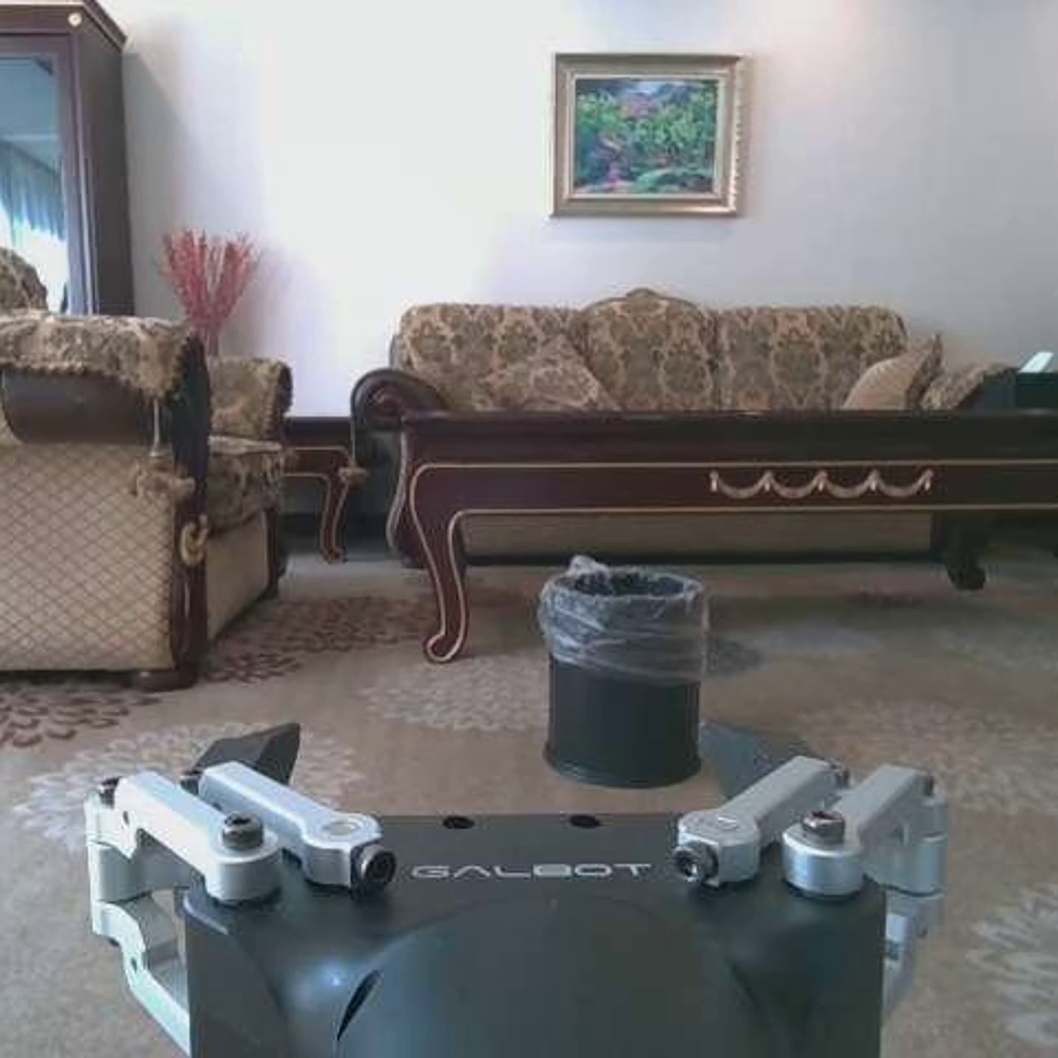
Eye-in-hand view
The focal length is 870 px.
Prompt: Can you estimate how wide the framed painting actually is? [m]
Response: 0.79 meters.

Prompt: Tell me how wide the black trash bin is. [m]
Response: 0.20 meters.

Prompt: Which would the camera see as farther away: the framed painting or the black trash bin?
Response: The framed painting.

